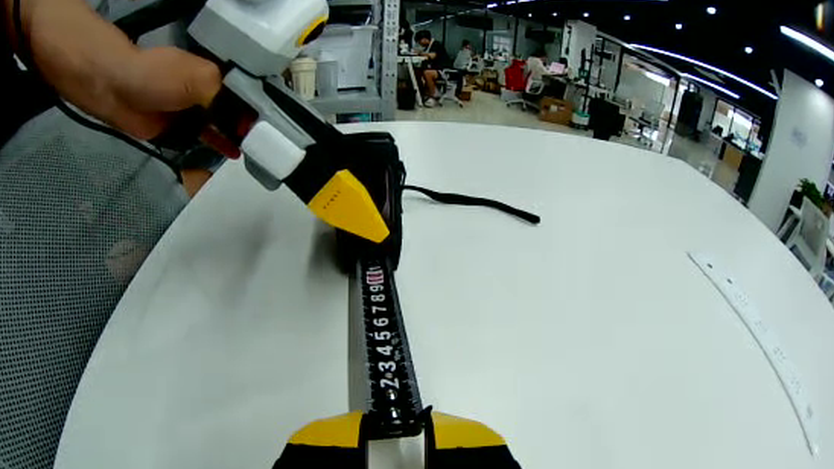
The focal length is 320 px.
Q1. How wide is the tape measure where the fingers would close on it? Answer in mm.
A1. 21 mm

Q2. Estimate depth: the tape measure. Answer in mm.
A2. 123 mm

